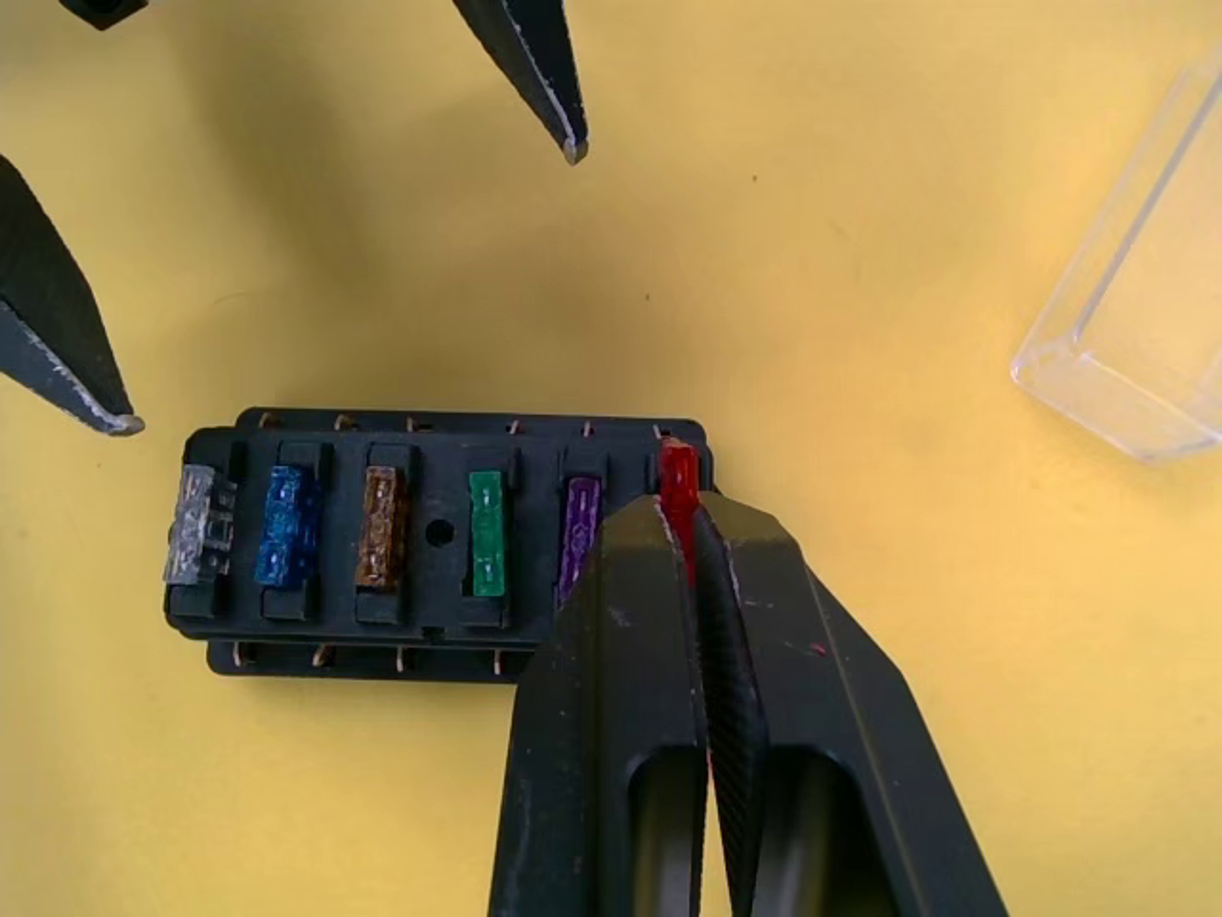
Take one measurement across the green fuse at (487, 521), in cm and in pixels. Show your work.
Actual span: about 2.1 cm
Edges: (487, 470), (489, 596)
Span in pixels = sqrt((489 - 487)^2 + (596 - 470)^2) = 126 px
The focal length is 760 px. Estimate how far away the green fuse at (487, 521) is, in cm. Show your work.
Depth = focal length * actual span / span in pixels = 760 * 2.1 / 126 = 12.7 cm
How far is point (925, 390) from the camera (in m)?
0.159
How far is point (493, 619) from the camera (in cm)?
12.5
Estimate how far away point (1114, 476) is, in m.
0.155
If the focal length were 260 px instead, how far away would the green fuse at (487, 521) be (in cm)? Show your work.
Depth = focal length * actual span / span in pixels = 260 * 2.1 / 126 = 4.3 cm
